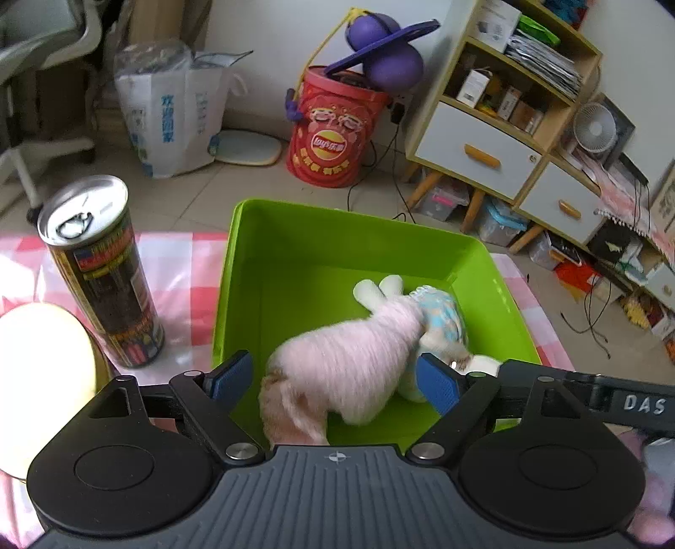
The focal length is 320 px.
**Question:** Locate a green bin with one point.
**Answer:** column 337, row 249

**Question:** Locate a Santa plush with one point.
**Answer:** Not in the image.

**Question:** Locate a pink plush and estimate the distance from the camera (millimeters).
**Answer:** column 349, row 362, 182 mm

